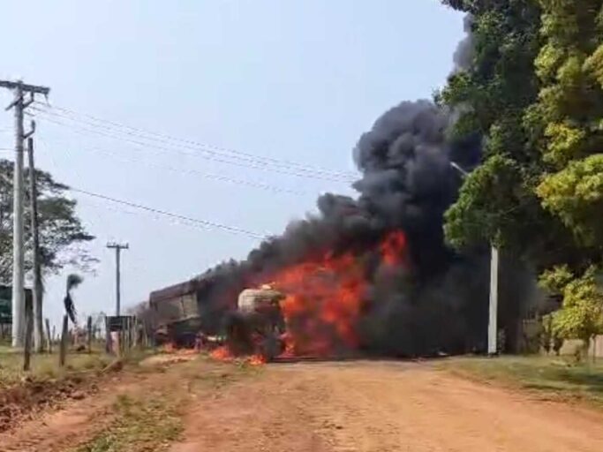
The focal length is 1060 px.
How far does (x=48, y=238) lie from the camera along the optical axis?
194 feet

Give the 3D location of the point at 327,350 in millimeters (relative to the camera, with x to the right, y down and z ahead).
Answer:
(1075, 5243, 44501)

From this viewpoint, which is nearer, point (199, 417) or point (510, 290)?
point (199, 417)

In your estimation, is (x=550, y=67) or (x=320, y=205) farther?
(x=320, y=205)

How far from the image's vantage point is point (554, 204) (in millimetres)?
19287

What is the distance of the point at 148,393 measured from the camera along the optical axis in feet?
70.7

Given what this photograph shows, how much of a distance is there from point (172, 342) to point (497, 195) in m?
24.5

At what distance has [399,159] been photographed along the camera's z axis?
45.8 meters

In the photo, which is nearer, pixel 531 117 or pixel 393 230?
pixel 531 117

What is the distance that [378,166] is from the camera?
47.3m

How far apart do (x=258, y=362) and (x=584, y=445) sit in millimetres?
22798

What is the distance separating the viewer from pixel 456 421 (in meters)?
16.1

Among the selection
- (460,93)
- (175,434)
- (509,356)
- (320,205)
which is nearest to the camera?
(175,434)

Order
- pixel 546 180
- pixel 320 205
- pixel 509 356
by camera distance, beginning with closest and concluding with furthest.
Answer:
pixel 546 180
pixel 509 356
pixel 320 205

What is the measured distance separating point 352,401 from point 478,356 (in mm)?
21042

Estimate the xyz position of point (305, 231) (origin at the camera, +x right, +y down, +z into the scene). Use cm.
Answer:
(19, 25, 4653)

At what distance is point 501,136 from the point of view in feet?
81.9

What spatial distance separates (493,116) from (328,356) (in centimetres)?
2007

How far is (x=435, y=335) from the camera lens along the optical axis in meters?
45.5

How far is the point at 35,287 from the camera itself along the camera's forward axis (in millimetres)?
45455

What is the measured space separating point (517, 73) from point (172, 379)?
11.1m

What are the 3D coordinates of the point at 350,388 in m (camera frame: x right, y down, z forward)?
(1.05, 3.46, 22.50)

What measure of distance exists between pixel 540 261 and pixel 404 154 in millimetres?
20203
